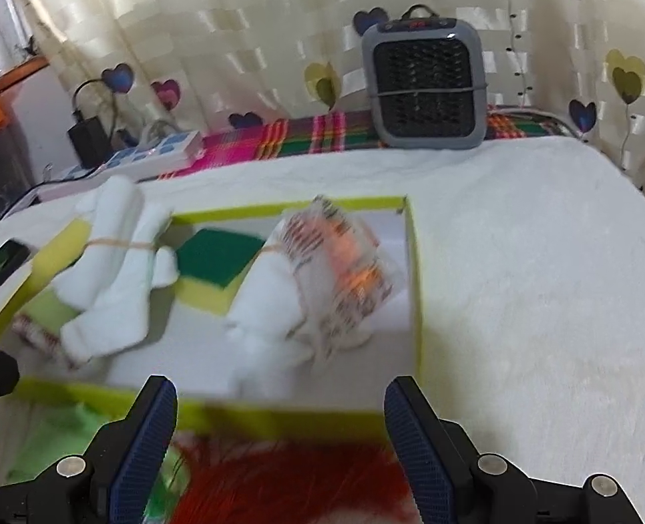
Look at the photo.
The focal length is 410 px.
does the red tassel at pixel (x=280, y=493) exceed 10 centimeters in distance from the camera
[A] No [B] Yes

B

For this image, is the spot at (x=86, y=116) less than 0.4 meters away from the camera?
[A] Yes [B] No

B

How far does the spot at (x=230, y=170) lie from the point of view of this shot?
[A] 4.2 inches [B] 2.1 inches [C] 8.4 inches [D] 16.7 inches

D

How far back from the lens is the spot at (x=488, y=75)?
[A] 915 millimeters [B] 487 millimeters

B

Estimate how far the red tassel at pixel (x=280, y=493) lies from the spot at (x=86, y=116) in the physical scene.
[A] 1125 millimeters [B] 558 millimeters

B

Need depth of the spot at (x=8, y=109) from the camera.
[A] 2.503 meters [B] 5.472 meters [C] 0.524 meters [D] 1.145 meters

C

